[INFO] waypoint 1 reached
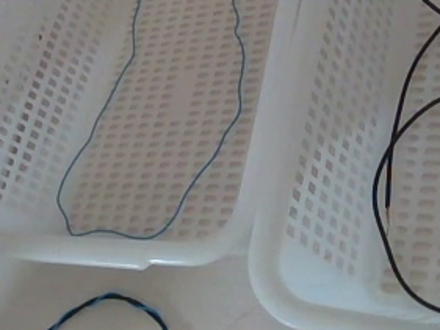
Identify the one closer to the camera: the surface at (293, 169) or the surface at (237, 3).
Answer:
The surface at (293, 169)
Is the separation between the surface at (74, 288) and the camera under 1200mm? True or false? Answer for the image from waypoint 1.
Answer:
True
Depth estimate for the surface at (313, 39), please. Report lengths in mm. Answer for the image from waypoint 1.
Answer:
374mm
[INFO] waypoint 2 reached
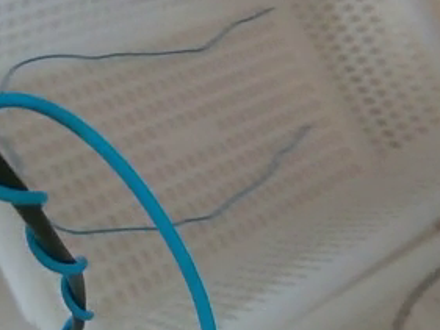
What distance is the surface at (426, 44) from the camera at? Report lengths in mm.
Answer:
460mm
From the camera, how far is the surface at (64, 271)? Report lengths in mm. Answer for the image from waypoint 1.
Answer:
504mm
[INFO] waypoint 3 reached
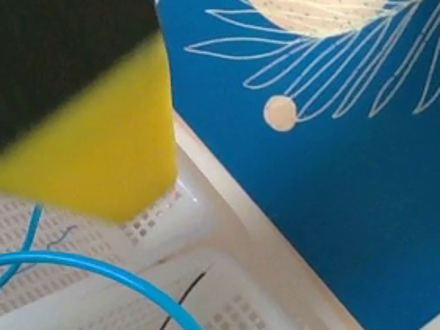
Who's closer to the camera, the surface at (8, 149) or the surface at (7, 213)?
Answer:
The surface at (8, 149)
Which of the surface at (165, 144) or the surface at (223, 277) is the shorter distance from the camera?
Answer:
The surface at (165, 144)
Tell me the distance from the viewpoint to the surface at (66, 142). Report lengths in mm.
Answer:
95mm
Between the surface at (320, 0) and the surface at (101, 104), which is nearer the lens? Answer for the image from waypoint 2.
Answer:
The surface at (101, 104)
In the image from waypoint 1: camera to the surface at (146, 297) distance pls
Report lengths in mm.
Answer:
461mm
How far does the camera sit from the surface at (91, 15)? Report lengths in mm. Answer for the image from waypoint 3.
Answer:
89mm
